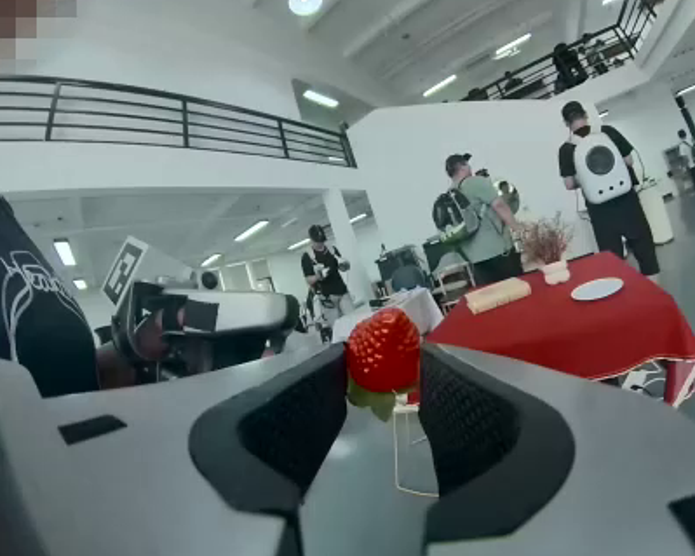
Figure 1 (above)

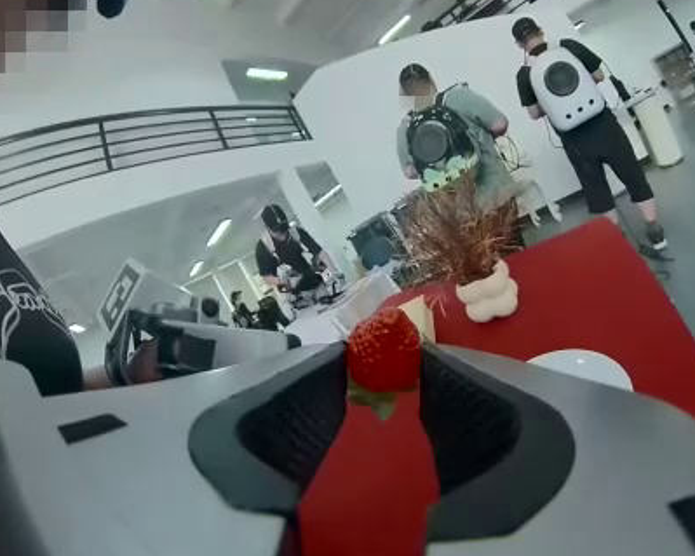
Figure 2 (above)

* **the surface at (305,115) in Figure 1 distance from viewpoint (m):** 4.5
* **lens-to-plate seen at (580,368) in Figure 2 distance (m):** 0.2
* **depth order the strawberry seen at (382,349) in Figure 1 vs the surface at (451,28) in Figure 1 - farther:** surface at (451,28) in Figure 1
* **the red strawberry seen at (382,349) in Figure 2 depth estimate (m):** 0.1
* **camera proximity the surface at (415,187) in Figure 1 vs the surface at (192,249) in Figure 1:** surface at (415,187) in Figure 1
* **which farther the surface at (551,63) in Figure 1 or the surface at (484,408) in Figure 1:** surface at (551,63) in Figure 1
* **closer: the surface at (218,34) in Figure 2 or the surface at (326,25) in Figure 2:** surface at (218,34) in Figure 2
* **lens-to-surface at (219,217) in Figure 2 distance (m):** 4.3
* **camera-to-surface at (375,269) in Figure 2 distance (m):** 3.1
